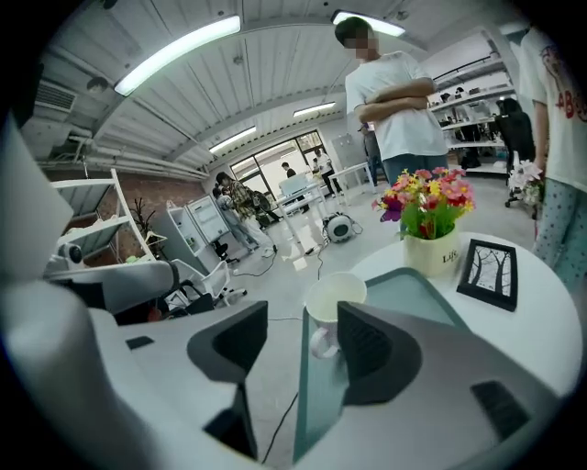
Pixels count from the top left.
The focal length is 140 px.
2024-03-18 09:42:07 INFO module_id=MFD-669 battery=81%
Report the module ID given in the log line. MFD-669
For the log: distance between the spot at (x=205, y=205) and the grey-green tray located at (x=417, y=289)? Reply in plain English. Straight-line distance, the spot at (x=205, y=205) to the grey-green tray located at (x=417, y=289): 2.72 meters.
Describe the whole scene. A gripper's two dark jaws are around a white mug above a grey-green tray, beside a round white table holding a pot of colourful flowers and a black-framed picture. A person in a white T-shirt stands with folded arms behind the table, and another person is partly visible at the right edge. Behind them is a bright workshop-like room with shelves, equipment, a brick wall and more people near large windows.
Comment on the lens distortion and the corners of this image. The view is strongly curved like a fisheye lens, and the corners are dark.
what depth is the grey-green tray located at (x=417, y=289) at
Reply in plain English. The photo places the grey-green tray located at (x=417, y=289) at a depth of 0.19 meters.
